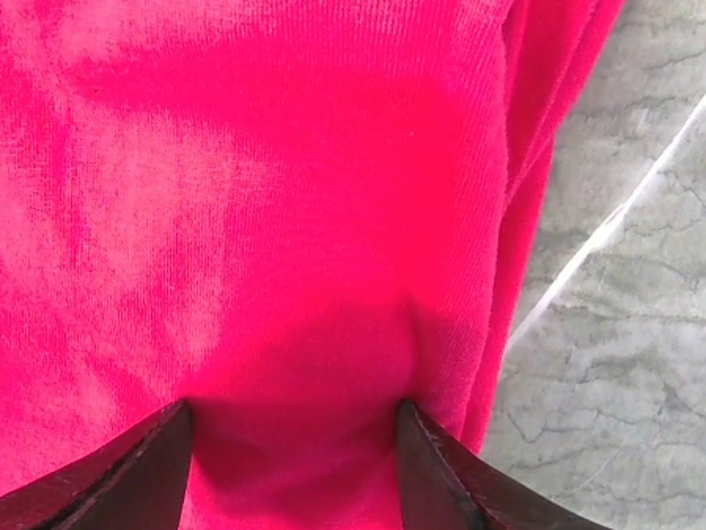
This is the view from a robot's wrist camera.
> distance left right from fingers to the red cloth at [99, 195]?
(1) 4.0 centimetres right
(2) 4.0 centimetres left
2
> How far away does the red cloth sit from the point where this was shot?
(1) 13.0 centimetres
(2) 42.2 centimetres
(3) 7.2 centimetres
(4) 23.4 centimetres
1
